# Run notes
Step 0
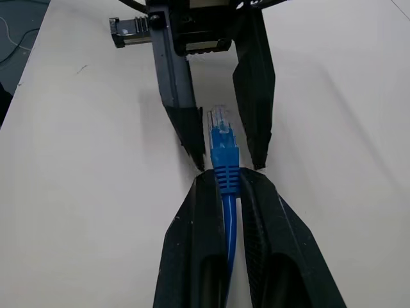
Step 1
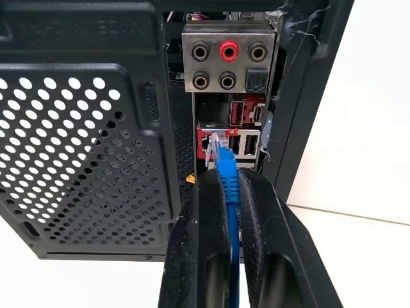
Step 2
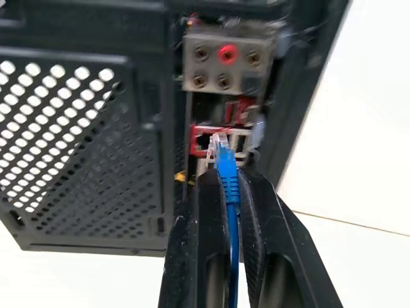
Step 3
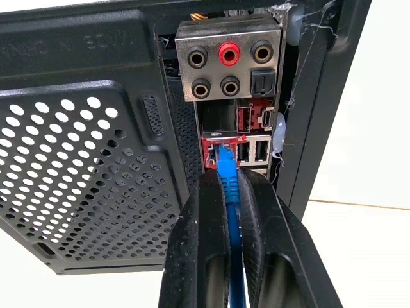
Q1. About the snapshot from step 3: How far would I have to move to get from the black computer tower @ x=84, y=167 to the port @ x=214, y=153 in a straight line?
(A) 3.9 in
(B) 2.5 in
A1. B

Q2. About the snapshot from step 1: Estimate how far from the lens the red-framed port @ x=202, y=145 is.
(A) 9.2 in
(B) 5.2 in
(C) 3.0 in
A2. B

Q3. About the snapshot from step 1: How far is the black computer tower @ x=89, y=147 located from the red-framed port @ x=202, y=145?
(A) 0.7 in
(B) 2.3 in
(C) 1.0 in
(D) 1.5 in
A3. B

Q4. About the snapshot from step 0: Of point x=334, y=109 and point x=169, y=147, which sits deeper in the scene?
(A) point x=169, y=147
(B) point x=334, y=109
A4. B

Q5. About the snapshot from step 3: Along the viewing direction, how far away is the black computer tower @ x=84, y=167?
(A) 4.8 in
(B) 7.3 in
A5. A

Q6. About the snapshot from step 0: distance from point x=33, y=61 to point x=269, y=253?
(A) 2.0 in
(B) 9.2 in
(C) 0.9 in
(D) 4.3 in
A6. B

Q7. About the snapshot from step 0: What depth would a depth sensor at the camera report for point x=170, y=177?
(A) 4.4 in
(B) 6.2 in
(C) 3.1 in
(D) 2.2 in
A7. B

